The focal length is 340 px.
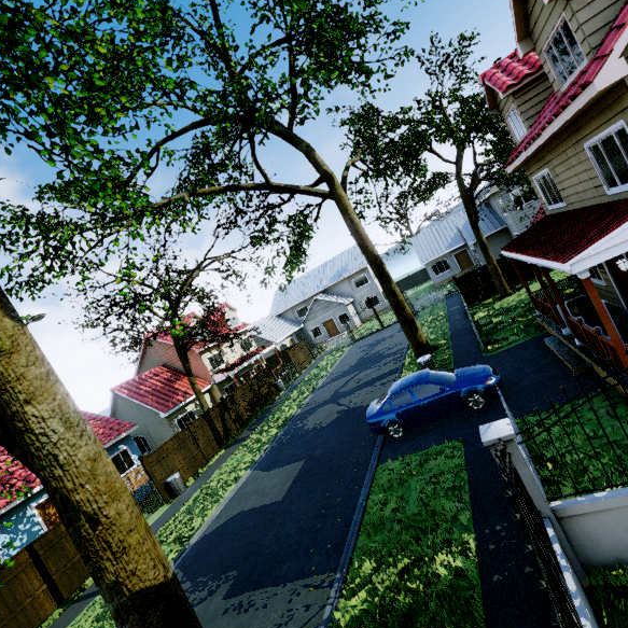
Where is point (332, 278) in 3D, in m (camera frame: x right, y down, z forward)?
(2.39, -4.57, 44.69)

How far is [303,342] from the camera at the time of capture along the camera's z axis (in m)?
36.5

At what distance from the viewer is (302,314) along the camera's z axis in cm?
4683

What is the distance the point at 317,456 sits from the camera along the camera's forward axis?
44.5 feet

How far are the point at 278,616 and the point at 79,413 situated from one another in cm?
697

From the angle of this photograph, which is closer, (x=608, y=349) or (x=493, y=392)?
(x=608, y=349)

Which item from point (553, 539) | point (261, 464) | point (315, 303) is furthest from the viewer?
point (315, 303)

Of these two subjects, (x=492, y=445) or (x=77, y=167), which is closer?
(x=492, y=445)

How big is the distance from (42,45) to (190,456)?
60.5ft

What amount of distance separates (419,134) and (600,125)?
1423cm

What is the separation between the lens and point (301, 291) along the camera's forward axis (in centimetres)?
4757

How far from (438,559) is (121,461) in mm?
20294

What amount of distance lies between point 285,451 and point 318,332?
27.9 metres

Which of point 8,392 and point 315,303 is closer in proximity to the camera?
point 8,392

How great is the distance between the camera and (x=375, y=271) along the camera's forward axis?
58.7 ft

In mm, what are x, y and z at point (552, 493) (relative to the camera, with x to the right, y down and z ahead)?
(4464, 3377, 6392)

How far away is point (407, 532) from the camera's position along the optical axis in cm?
738

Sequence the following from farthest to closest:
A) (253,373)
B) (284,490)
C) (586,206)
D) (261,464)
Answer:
(253,373) → (261,464) → (284,490) → (586,206)

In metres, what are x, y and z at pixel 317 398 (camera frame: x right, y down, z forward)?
(0.21, 5.36, 21.89)

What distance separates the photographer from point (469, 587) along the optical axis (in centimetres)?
556

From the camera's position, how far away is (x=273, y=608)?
7.40 metres

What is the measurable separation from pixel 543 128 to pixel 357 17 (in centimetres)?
1212

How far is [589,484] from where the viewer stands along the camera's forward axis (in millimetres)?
6142
